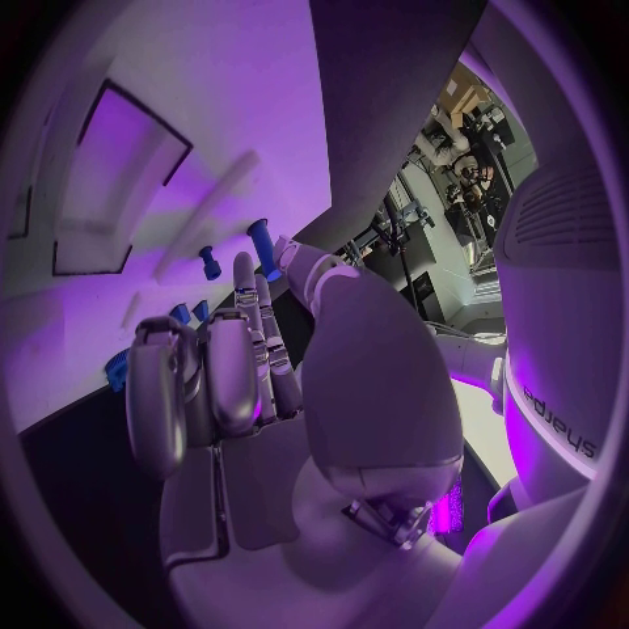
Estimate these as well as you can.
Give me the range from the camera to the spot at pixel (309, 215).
About 222 millimeters from the camera.
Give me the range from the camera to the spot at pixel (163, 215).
About 76 millimeters from the camera.
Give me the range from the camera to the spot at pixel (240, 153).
About 81 millimeters from the camera.
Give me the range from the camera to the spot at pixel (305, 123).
About 89 millimeters from the camera.
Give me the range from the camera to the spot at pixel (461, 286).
About 2441 millimeters from the camera.
